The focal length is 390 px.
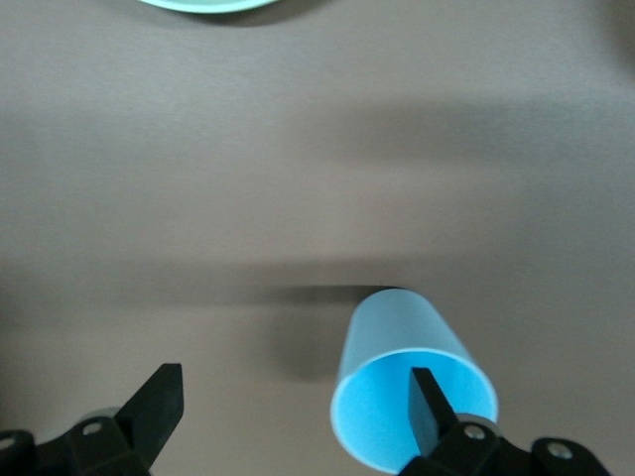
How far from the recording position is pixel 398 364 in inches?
10.37

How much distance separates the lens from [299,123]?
219mm

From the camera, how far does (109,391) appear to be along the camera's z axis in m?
0.29

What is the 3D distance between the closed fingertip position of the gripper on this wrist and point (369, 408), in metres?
0.08

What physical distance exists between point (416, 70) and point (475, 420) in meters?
0.17

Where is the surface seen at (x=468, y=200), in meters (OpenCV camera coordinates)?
(0.089, -0.025, 0.232)

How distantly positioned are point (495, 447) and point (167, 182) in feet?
0.70

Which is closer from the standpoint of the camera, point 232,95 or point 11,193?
point 232,95

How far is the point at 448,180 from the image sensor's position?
22.8 cm

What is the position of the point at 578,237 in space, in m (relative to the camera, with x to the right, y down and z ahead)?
(0.161, -0.003, 0.237)

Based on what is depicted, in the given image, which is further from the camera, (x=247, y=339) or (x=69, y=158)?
(x=247, y=339)

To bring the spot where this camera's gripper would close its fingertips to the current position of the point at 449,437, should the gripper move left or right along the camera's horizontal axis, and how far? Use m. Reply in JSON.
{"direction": "right", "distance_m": 0.045}

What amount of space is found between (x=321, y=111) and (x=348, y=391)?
0.519ft

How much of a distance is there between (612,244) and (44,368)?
40.1 centimetres

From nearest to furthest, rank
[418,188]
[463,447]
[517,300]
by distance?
[463,447], [418,188], [517,300]

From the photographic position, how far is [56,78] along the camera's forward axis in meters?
0.21

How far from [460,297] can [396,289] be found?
4.4 centimetres

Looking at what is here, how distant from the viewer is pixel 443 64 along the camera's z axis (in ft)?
0.68

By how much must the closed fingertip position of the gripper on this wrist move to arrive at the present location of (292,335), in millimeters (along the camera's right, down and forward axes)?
(-9, 3, 103)

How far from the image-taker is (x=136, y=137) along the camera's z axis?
22.4cm

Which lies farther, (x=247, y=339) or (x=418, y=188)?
(x=247, y=339)

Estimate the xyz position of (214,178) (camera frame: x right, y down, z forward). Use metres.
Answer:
(-0.064, -0.039, 0.232)

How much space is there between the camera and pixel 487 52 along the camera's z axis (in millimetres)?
204

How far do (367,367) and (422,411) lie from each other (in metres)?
0.12

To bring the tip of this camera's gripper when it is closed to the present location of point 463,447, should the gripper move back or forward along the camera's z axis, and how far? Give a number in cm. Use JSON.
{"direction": "back", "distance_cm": 6.6}

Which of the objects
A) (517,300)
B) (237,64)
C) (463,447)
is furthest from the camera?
(517,300)

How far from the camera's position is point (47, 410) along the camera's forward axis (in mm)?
296
